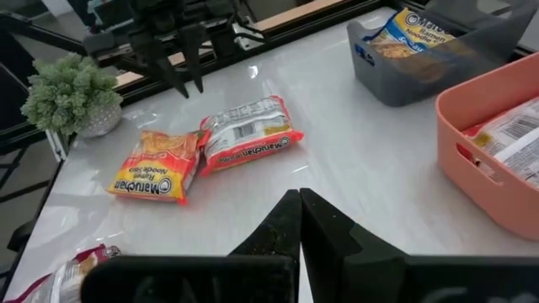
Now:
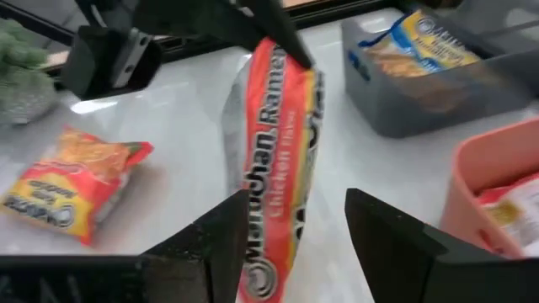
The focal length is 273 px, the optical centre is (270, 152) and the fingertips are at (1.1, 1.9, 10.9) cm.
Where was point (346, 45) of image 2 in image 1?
[352, 41]
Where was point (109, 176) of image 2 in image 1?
[188, 155]
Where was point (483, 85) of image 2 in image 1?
[462, 57]
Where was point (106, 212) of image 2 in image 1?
[189, 182]
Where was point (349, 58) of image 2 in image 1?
[356, 51]
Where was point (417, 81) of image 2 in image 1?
[410, 60]
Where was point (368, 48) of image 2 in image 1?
[370, 41]
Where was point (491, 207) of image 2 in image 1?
[472, 138]
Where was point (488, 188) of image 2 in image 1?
[469, 127]
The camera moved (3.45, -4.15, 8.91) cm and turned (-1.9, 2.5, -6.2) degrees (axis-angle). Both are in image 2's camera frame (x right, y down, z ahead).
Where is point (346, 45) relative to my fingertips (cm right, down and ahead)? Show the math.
Match in image 1: (352, 41)
Lens distortion: small
With the camera's turn undone = (352, 41) rotated by (1.9, -2.5, 6.2) degrees = (352, 41)
Disparity in x = 352 - 346 = 6 px, too small to triangulate
Estimated depth ≈ 30.5 cm
Right of the camera = (x - centre x) × depth / focal length = (346 - 270) × 30.5 / 273 = 8.5 cm
Down from the camera = (y - centre y) × depth / focal length = (45 - 152) × 30.5 / 273 = -12.0 cm
Offset = (right, down, depth) - fingertips = (8.5, -12.0, 30.5) - (1.1, 1.9, 10.9) = (7.4, -13.9, 19.6) cm
Would the fingertips close on that exact spot? no
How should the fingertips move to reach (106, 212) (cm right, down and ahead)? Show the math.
Match in image 1: (189, 182)
Lens distortion: small
With the camera's turn undone = (189, 182) rotated by (1.9, -2.5, 6.2) degrees = (174, 164)
Disparity in x = 174 - 106 = 68 px
Pixels from centre = 174 - 270 = -96 px
Depth = (focal length × move right - pixels from centre × move ahead) / disparity = (273 × 3.45 - (-96) × 8.91) / 68 = (941.85 - (-855.36)) / 68 = 1797.21 / 68 = 26.4 cm
Right of the camera ≈ -16.1 cm
Down from the camera ≈ 5.9 cm
Offset = (right, down, depth) - fingertips = (-16.1, 5.9, 26.4) - (1.1, 1.9, 10.9) = (-17.2, 4.0, 15.5) cm
Would the fingertips close on that exact spot? no
